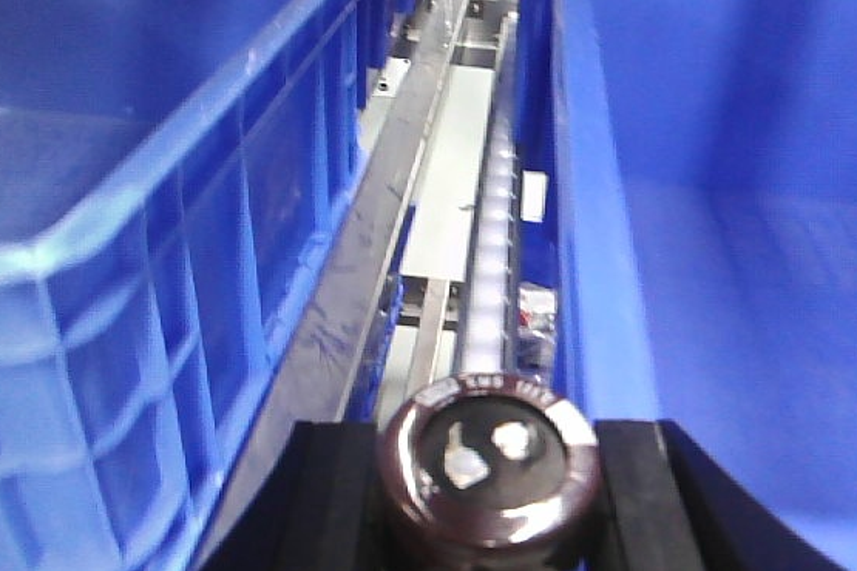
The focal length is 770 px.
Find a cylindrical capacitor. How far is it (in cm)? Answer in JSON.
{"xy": [488, 457], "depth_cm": 9.8}
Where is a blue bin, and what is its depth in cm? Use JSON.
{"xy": [172, 77], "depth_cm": 58.5}
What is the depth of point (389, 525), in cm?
9.4
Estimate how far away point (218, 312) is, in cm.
32.0
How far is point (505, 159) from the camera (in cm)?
55.4
